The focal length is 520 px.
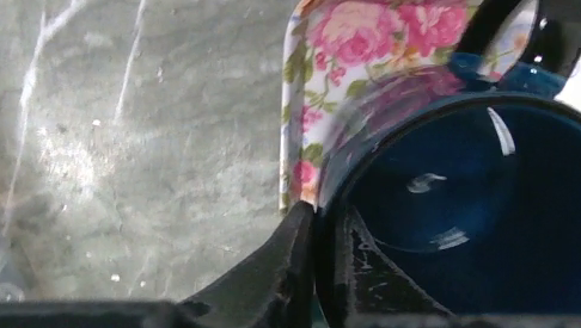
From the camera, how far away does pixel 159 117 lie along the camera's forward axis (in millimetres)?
200

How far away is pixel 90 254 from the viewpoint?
0.721 feet

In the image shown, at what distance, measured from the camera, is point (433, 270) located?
0.180 meters

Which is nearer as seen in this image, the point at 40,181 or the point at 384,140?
the point at 384,140

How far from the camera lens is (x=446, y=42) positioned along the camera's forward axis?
0.196m

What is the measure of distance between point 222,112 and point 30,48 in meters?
0.068

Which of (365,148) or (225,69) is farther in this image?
(225,69)

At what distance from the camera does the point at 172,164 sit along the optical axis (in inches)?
8.20

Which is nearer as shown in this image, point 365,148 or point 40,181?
point 365,148

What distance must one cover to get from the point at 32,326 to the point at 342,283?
58mm

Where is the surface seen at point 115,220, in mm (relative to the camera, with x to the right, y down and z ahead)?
(-69, 22, 215)

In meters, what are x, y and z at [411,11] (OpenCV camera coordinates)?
(0.046, -0.058, 0.190)

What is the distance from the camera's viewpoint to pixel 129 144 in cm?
20.3

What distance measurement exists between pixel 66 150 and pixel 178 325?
7.23 inches

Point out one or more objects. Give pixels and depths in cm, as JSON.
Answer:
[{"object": "navy blue cup", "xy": [496, 209], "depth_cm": 18.0}]

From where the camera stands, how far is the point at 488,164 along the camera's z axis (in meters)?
0.180

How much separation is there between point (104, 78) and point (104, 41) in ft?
0.044

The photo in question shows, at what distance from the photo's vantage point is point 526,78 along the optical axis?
0.119 meters
